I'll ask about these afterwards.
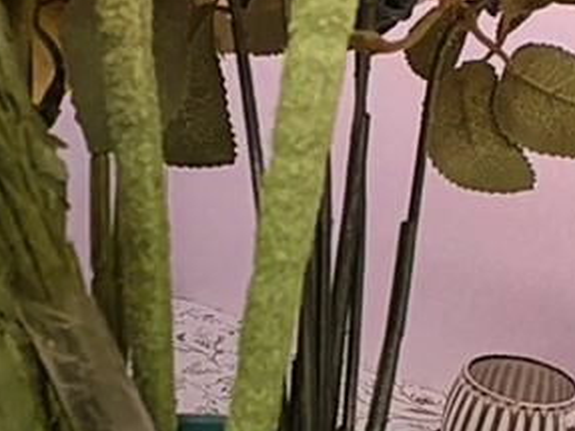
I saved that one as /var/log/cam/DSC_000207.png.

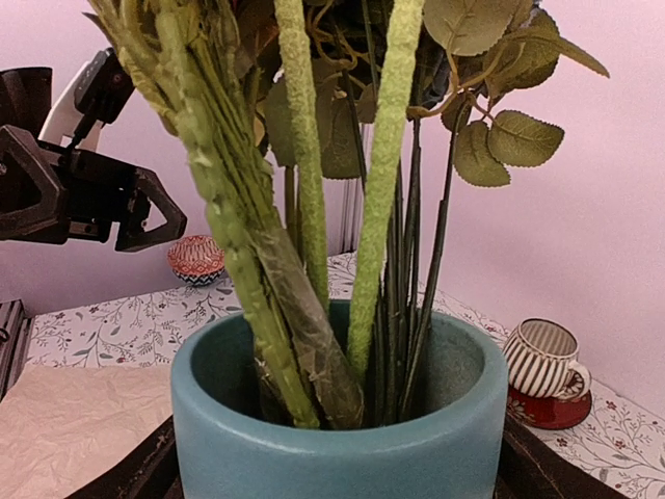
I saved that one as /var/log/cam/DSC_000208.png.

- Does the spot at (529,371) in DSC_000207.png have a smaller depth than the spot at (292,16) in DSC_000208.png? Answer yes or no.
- no
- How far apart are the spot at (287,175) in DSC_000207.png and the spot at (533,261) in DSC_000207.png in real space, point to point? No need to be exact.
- ~521 mm
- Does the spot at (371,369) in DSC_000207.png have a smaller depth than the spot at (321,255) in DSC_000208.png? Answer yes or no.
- no
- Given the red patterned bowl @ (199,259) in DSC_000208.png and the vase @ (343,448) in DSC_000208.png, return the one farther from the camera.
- the red patterned bowl
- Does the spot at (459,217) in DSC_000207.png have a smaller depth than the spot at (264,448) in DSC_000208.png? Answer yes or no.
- no
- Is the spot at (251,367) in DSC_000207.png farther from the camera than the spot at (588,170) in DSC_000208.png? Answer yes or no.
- no
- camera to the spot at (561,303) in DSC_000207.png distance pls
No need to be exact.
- ~529 mm
